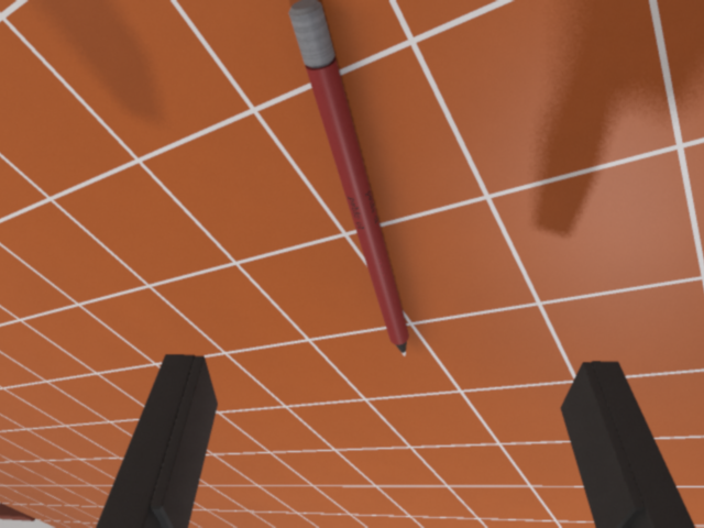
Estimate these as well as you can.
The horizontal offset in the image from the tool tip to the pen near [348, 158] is 1.2 centimetres left.
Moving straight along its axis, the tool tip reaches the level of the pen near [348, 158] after 4.4 centimetres.
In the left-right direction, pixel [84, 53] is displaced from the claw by 8.3 centimetres left.
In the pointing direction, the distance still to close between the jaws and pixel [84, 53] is 6.6 centimetres.
